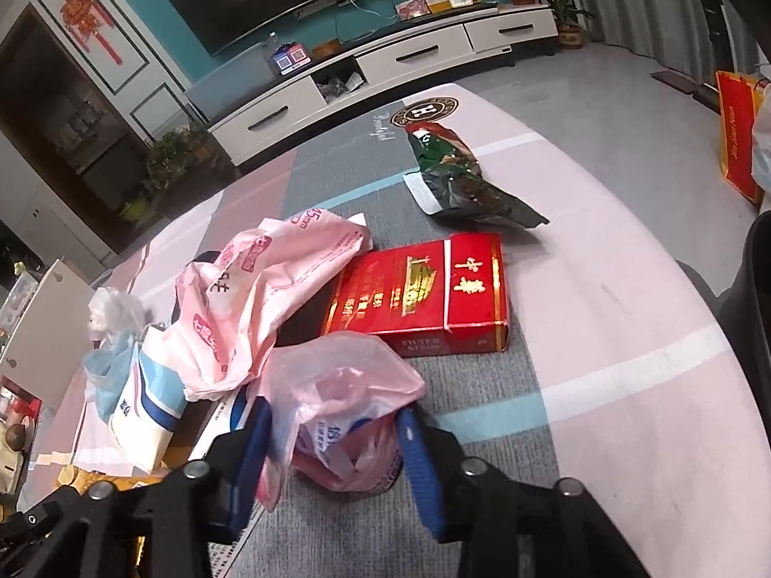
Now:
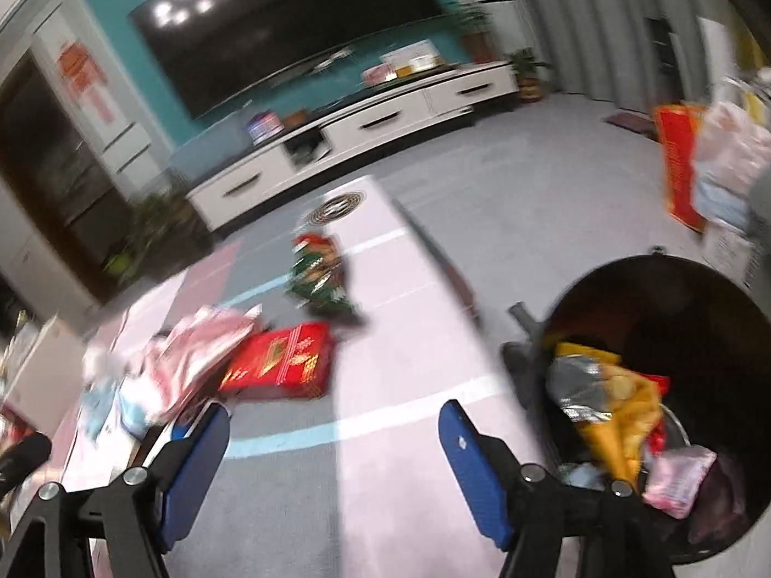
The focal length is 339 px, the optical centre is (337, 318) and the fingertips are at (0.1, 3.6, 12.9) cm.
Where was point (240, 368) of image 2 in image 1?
[359, 301]
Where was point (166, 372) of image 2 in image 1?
[221, 314]
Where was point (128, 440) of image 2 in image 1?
[159, 427]
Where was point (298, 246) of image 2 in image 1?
[415, 134]
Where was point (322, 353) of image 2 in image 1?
[503, 278]
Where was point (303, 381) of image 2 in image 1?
[493, 320]
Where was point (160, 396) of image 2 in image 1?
[212, 355]
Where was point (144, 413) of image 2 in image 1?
[183, 382]
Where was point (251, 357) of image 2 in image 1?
[376, 285]
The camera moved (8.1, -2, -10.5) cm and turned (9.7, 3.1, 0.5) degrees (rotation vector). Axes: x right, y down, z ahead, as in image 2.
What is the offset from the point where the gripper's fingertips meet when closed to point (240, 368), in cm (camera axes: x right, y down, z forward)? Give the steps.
In image 1: (359, 301)
Lens distortion: small
Corrected for the turn = (359, 301) rotated by (-9.7, -3.1, -0.5) degrees = (341, 358)
Parallax in x = 341 - 240 = 101 px
Pixels from centre = 341 - 337 = 4 px
Depth = (focal length * move right - pixels from centre * move ahead) / parallax = (339 * 8.1 - 4 * (-10.5)) / 101 = (2745.9 - (-42)) / 101 = 2787.9 / 101 = 27.6 cm
Right of the camera ~ -8.2 cm
Down from the camera ~ 4.2 cm
From the fingertips = (right, down, depth) - fingertips = (-8.2, 4.2, 27.6) - (0.1, 3.6, 12.9) = (-8.3, 0.6, 14.7) cm
Between the fingers? no
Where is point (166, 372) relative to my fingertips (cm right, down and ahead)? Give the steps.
In image 1: (221, 314)
Lens distortion: too large to triangulate
Depth by eye ~ 26.1 cm
Right of the camera ~ -14.6 cm
Down from the camera ~ 4.6 cm
From the fingertips = (right, down, depth) - fingertips = (-14.6, 4.6, 26.1) - (0.1, 3.6, 12.9) = (-14.7, 1.0, 13.2) cm
Between the fingers? no
